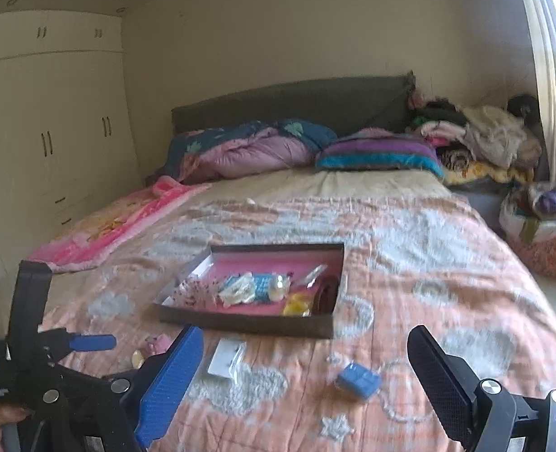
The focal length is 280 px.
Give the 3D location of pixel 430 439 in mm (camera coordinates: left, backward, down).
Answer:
(-146, -180, 207)

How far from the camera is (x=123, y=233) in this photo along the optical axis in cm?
91.7

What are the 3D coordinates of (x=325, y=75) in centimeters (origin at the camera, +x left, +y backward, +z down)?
(-37.4, -212.2, -130.7)

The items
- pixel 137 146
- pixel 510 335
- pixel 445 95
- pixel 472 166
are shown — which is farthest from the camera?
pixel 137 146

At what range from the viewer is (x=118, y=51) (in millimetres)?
2343

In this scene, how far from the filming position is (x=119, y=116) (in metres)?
2.567

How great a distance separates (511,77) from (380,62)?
117.9 centimetres

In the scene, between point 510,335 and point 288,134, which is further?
point 288,134

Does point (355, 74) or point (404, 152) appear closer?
point (404, 152)

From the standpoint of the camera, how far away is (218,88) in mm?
2386

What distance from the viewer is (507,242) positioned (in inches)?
45.15

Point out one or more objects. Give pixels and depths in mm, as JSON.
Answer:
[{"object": "tray", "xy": [254, 317], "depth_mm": 359}, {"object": "small box", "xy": [357, 380], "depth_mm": 248}, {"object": "packet", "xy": [226, 360], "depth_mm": 327}]

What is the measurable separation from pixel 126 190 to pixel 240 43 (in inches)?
75.72

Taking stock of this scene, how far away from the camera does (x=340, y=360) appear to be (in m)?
0.304

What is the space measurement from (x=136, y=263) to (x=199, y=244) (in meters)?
0.182

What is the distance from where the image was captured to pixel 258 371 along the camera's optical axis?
1.032ft

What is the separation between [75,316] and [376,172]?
127.7cm

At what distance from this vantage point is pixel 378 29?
1.828 metres
